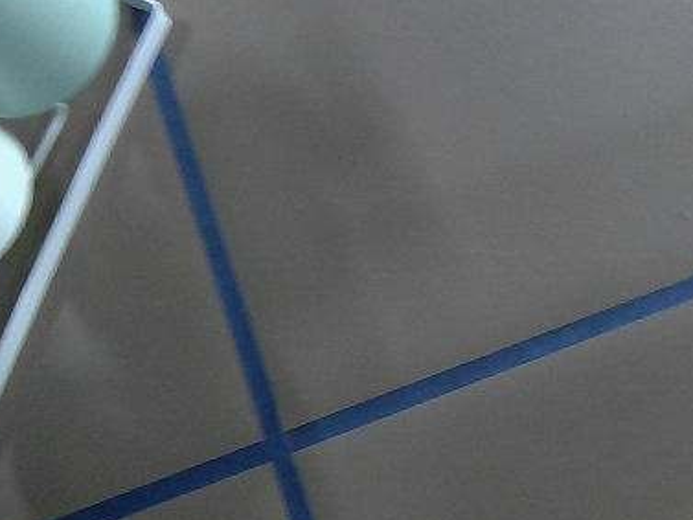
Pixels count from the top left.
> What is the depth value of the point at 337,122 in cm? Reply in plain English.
I'd estimate 40.4 centimeters.
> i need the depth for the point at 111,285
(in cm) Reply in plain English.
Estimated at 40.2 centimeters.
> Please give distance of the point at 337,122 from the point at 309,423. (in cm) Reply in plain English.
About 13.9 centimeters, straight-line.
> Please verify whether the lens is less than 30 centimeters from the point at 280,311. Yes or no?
No
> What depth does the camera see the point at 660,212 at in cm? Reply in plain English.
Its depth is about 38.1 centimeters.
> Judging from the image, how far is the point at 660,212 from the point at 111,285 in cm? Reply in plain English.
Looks like 25.3 centimeters.
